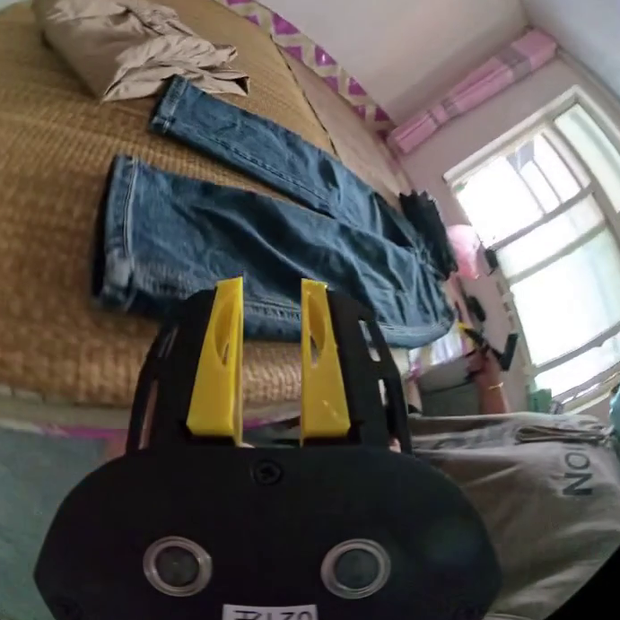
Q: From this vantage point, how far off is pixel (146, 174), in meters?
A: Pixel (146, 174) is at a depth of 0.230m.
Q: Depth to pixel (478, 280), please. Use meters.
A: The distance from the camera to pixel (478, 280) is 2.281m.
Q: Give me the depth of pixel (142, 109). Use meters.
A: Pixel (142, 109) has a depth from the camera of 0.272m.
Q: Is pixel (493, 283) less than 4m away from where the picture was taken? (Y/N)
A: Y
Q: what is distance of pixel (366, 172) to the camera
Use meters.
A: Pixel (366, 172) lies at roughly 1.112m from the camera.
